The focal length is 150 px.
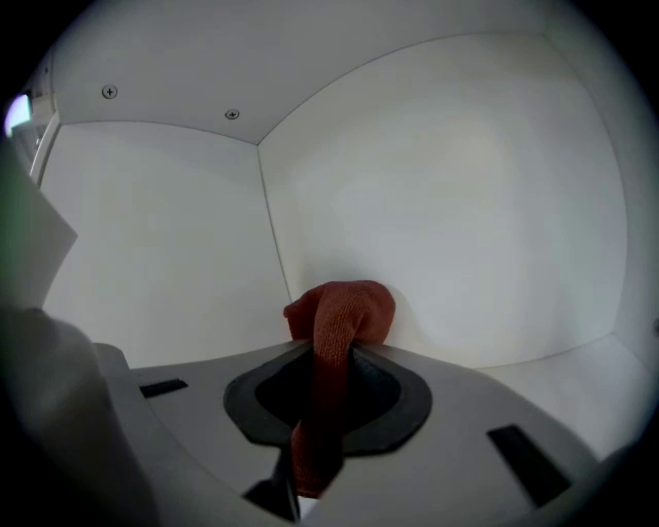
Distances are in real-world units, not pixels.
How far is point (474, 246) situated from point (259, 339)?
0.711ft

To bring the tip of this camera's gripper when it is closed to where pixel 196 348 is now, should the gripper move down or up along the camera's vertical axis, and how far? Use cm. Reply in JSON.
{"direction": "down", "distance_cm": 2.3}

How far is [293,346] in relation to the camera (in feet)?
0.299

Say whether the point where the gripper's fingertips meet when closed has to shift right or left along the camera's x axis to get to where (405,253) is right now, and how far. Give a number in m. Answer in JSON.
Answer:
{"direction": "right", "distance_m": 0.065}

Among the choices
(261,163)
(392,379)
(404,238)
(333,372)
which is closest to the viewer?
(392,379)

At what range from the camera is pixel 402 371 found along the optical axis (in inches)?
2.37

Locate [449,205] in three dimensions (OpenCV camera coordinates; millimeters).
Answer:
(84, -41, 91)

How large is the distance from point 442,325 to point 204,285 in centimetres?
21.0

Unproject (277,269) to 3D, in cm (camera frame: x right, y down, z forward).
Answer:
(-6.7, 0.8, 18.7)

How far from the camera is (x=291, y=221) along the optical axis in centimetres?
16.9

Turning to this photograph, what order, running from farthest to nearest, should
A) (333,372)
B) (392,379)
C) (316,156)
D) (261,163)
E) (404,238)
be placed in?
(261,163) > (316,156) > (404,238) > (333,372) > (392,379)

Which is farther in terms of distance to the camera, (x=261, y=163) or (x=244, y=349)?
(x=261, y=163)

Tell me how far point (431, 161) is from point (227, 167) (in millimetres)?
200

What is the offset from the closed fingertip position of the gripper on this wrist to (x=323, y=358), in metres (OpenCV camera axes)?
(0.002, 0.009, -0.016)

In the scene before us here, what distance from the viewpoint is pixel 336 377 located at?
8.8 centimetres

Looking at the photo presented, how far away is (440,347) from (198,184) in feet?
0.894

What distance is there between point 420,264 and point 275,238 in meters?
0.162

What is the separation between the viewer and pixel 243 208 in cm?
15.7

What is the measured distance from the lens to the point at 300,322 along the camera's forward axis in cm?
12.2

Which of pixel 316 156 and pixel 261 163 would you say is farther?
pixel 261 163

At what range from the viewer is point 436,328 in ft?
0.365

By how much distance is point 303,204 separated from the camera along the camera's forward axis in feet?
0.512

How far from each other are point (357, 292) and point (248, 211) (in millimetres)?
150

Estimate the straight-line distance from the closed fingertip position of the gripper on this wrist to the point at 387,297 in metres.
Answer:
0.060

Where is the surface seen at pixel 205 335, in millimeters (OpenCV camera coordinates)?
(-114, 66, 110)

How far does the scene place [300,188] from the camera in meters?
0.154
